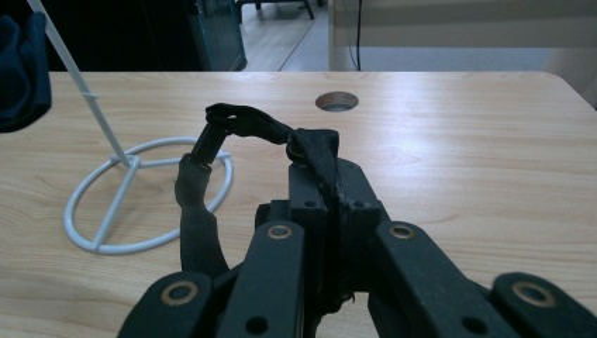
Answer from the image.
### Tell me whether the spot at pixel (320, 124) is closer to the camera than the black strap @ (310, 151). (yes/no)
No

